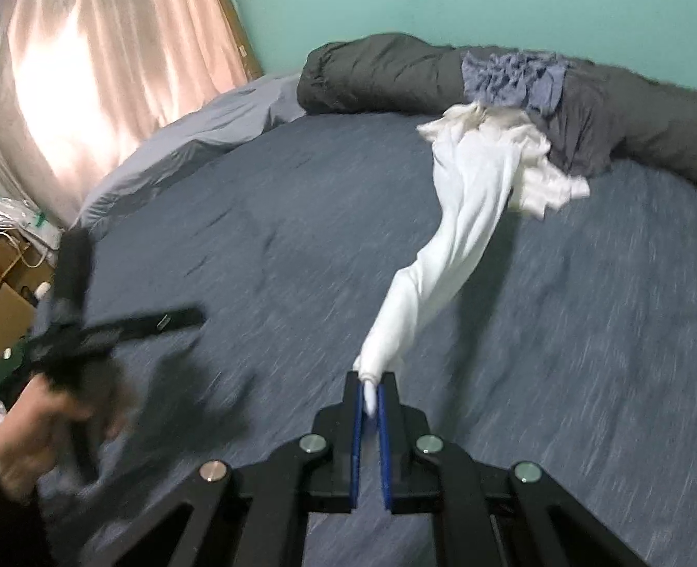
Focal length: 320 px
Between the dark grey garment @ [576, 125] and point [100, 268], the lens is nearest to the dark grey garment @ [576, 125].
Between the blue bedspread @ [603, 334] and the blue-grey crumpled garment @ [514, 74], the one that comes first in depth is the blue bedspread.
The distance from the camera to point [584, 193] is 15.1 in.
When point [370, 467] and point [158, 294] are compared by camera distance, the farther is point [158, 294].
